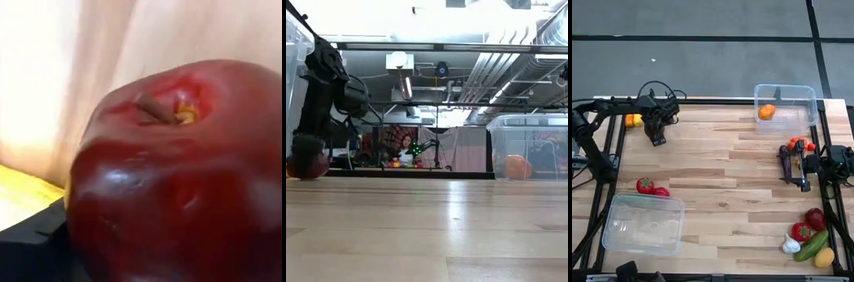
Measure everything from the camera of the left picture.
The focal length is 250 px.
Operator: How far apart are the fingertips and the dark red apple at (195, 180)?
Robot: Something like 5.6 centimeters.
